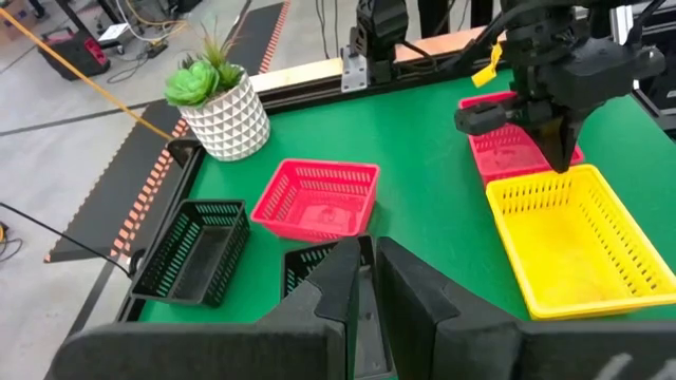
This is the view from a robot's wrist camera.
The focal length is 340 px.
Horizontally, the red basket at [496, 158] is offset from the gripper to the right.
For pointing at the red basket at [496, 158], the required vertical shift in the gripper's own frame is down.
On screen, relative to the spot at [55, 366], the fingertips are higher.
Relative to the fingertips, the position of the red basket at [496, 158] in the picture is higher.
